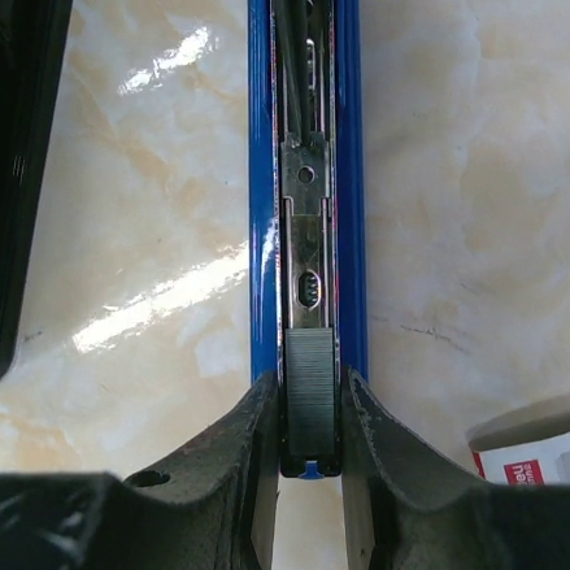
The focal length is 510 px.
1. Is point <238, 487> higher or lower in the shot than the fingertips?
lower
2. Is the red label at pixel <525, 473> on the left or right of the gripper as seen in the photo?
right
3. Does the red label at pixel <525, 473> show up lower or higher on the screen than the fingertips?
lower
